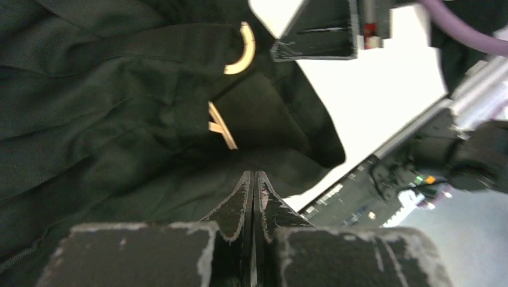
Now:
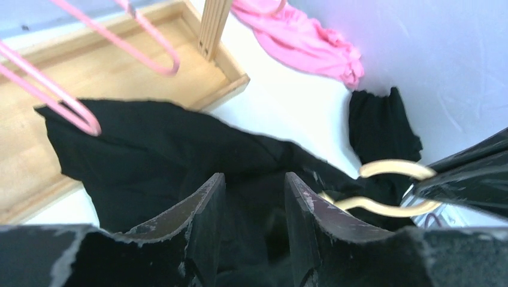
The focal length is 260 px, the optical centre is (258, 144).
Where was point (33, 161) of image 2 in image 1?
out of view
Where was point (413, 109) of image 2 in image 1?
out of view
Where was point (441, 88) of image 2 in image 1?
out of view
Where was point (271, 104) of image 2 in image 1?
out of view
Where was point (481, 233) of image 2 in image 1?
on the gripper
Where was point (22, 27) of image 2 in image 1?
out of view
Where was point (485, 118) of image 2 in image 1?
out of view
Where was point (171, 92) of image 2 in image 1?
out of view
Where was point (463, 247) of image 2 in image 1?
on the gripper
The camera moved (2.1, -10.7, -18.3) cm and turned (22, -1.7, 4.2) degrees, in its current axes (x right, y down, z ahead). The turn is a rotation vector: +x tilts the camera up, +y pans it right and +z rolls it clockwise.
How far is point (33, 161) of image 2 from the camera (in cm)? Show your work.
Same point in image 1: out of view, so can't triangulate
Depth ≈ 41.3 cm
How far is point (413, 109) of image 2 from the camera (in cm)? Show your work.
Same point in image 1: out of view, so can't triangulate
Depth ≈ 66.3 cm
